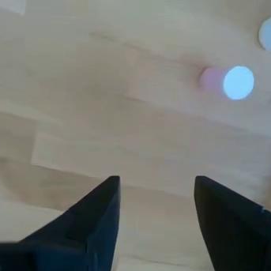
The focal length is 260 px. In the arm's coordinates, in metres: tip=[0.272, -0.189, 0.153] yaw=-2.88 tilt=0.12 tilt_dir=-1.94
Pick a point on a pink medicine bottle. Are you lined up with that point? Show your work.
Pink medicine bottle: pixel (235, 83)
Spot straight below the gripper: (137, 116)
Gap right in the picture ≈ 0.078 m
Gap up in the picture ≈ 0.037 m
Picture right, in the arm's axes = (cos(yaw), sin(yaw)) = (cos(-2.88), sin(-2.88)) = (-0.966, -0.259)
Picture up, in the arm's axes = (-sin(yaw), cos(yaw)) = (0.259, -0.966)
Move = gap right × picture right + gap up × picture up = 0.078 × (-0.966, -0.259) + 0.037 × (0.259, -0.966) = (-0.066, -0.056) m
Goal = tip + move = (0.272, -0.189) + (-0.066, -0.056) = (0.206, -0.245) m
Length of the move = √((-0.066)² + (-0.056)²) = 0.087 m
Lined up (within 0.02 m)? 0.087 ≥ 0.02, so no
